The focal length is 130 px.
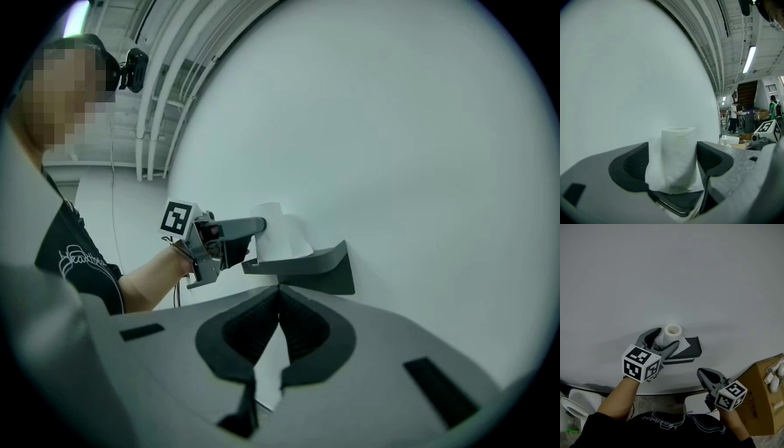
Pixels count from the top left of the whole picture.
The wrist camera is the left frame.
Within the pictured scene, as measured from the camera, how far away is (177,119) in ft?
3.967

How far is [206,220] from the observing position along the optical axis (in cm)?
21.5

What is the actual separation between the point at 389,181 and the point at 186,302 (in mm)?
1780

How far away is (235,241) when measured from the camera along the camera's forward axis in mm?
266

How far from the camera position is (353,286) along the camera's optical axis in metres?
0.193

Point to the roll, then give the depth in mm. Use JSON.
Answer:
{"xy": [282, 229], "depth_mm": 229}

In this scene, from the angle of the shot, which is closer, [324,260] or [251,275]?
[324,260]

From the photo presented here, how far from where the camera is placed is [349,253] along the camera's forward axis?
0.655 ft

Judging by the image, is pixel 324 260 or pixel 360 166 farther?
pixel 360 166

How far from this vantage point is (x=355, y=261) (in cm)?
19.4

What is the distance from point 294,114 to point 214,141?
445mm

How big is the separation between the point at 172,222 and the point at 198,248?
0.210ft

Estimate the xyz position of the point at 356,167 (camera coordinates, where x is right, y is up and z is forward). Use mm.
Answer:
(123, 89, 188)

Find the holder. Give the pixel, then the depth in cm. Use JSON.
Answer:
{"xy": [322, 262], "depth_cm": 13.6}

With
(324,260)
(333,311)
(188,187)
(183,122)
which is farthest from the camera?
(183,122)

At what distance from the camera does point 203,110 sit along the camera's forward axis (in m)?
0.695

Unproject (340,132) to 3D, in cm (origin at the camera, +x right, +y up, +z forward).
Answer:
(10.8, 16.1, 19.8)

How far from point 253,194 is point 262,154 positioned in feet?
0.348

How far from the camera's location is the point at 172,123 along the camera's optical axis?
1201 mm
